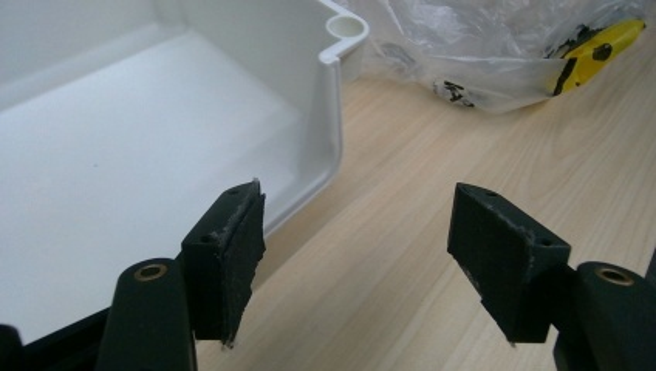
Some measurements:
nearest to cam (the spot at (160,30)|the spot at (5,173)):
the spot at (5,173)
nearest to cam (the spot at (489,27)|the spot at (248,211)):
the spot at (248,211)
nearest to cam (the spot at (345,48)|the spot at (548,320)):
the spot at (548,320)
